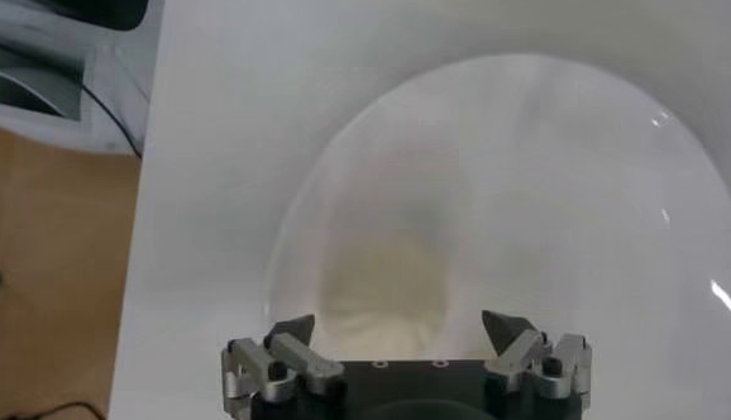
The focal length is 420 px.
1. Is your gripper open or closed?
It's open.
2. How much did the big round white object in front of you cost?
I can't tell its price from what I see.
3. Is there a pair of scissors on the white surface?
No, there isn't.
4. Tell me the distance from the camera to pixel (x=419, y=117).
Approximately 24.9 centimetres.
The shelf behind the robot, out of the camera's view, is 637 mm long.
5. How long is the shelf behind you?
The shelf behind me is 637 mm long.
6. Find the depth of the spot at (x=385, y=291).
Approximately 26.5 centimetres.
